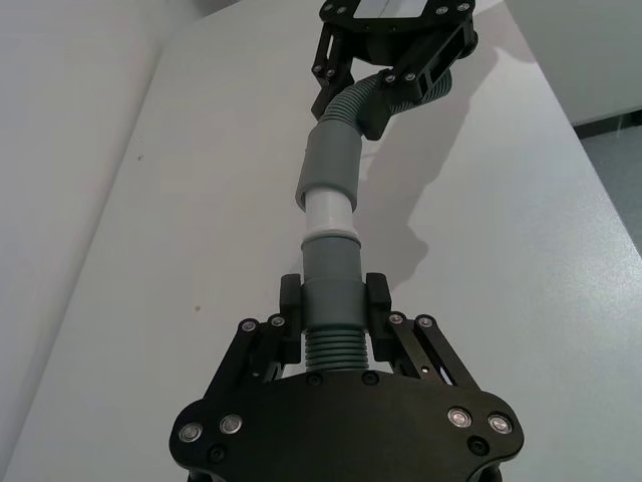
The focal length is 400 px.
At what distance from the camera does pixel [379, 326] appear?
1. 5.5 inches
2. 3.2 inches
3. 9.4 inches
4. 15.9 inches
1. 5.5 inches
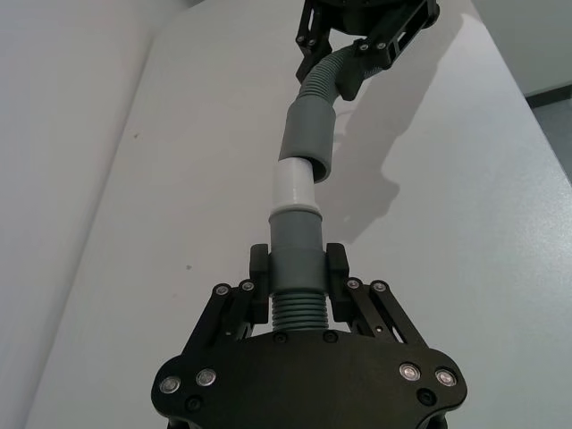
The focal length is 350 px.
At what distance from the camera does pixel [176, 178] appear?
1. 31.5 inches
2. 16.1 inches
2. 16.1 inches
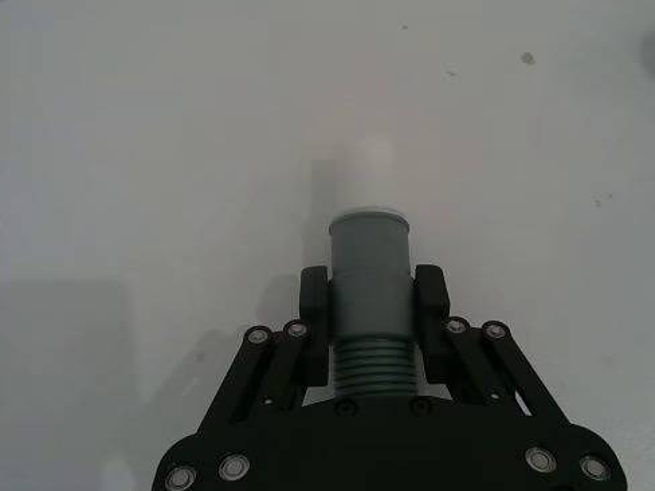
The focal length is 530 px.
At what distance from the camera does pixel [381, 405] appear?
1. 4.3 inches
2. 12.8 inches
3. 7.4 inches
1. 4.3 inches
